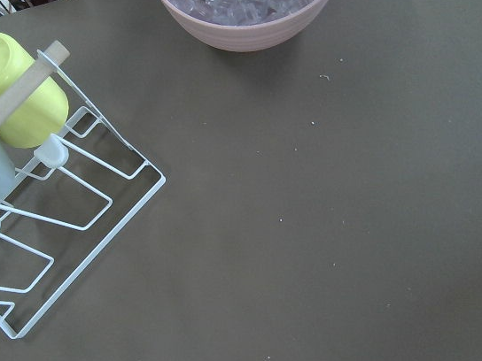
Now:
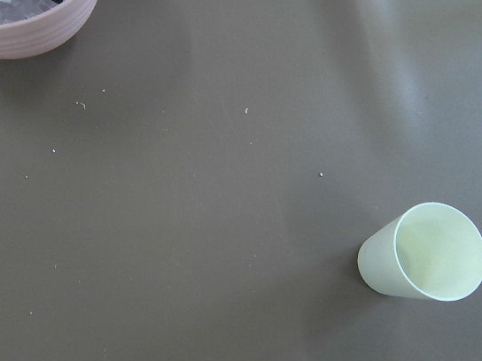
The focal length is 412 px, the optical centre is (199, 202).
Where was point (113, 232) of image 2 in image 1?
[387, 185]
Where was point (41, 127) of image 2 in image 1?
[295, 105]
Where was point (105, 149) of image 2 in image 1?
[359, 113]
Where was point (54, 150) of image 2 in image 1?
[313, 122]
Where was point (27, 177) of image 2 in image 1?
[296, 150]
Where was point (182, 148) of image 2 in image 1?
[431, 97]
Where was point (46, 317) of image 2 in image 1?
[348, 266]
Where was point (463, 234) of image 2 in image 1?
out of view
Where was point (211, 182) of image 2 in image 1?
[468, 125]
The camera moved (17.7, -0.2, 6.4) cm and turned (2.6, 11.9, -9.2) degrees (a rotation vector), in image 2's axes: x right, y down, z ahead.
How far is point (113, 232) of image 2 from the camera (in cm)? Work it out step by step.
In image 1: (387, 185)
Lens distortion: small
Without the rotation = (387, 185) rotated by (-2.6, -11.9, 9.2) degrees = (291, 226)
Shift in x = 291 − 113 = 178 px
Pixels from centre = 291 − 199 = 92 px
Depth = (focal length × move right − pixels from centre × move ahead) / shift = (412 × 17.7 − 92 × 6.4) / 178 = (7292.4 − 588.8) / 178 = 6703.6 / 178 = 37.7 cm
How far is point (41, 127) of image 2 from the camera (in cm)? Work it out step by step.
In image 1: (295, 105)
Lens distortion: small
Without the rotation = (295, 105) rotated by (-2.6, -11.9, 9.2) degrees = (220, 136)
Shift in x = 220 − 41 = 179 px
Pixels from centre = 220 − 199 = 21 px
Depth = (focal length × move right − pixels from centre × move ahead) / shift = (412 × 17.7 − 21 × 6.4) / 179 = (7292.4 − 134.4) / 179 = 7158 / 179 = 40.0 cm
